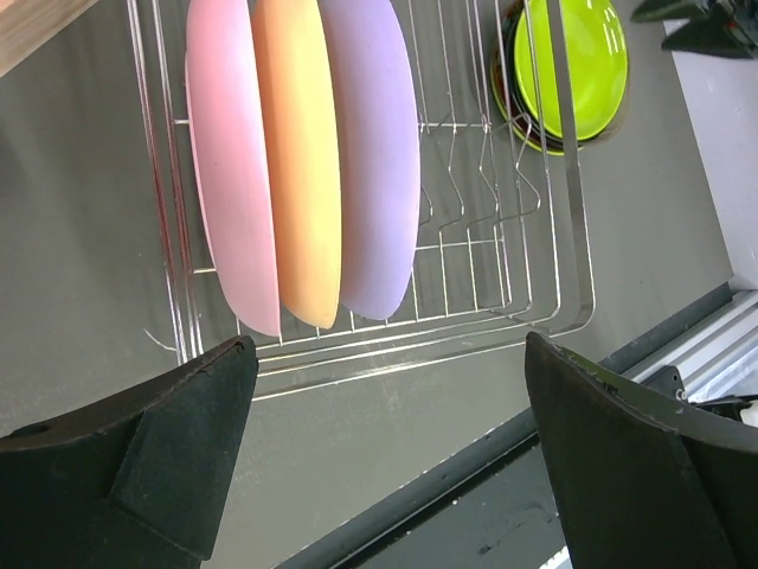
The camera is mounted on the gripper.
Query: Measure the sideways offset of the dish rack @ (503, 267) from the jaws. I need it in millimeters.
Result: right: 117 mm
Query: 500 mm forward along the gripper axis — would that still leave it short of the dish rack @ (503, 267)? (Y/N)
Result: N
